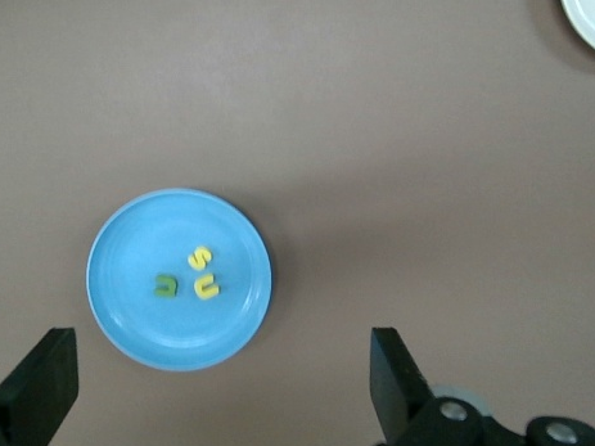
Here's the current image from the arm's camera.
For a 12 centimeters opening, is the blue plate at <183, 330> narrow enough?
no
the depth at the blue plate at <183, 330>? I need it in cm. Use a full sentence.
Judging by eye, the blue plate at <183, 330> is 55.5 centimeters from the camera.
